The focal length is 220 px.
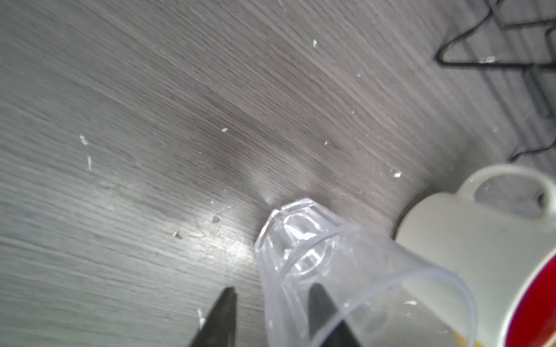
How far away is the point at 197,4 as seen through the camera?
0.110 m

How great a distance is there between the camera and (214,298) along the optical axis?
15.4cm

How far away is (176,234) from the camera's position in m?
0.134

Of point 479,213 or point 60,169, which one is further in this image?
point 479,213

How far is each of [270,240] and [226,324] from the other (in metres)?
0.083

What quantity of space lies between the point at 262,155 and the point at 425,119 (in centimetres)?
13.4

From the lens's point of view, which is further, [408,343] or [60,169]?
[408,343]

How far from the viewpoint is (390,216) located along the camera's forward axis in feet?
0.629

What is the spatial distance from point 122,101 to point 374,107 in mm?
155

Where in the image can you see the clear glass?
[293, 231]

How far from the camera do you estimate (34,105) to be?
0.098m

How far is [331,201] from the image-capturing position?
0.549 feet

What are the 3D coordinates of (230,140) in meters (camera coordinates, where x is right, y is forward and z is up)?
(-0.028, 0.132, 0.018)

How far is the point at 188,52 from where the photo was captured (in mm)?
114

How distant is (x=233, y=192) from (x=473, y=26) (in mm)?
212

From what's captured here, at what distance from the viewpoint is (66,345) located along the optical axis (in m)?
0.127

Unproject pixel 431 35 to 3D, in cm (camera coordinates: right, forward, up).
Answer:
(10.9, 16.2, 9.2)

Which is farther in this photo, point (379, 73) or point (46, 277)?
point (379, 73)
